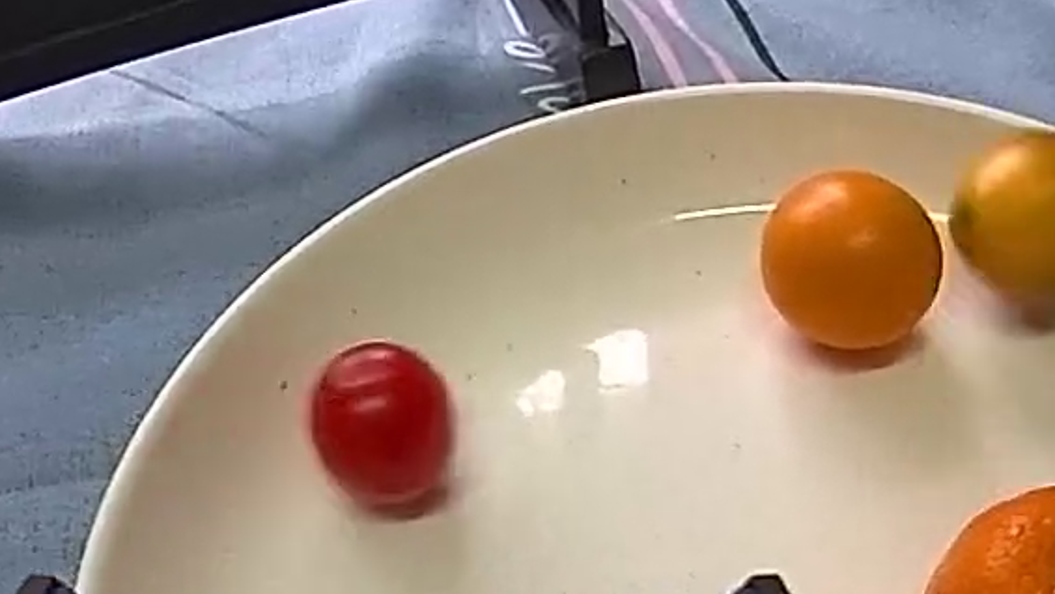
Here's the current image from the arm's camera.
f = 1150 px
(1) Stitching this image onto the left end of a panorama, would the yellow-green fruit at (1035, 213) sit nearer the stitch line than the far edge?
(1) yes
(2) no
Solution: 1
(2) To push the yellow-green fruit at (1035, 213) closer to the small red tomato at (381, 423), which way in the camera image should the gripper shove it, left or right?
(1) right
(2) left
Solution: 2
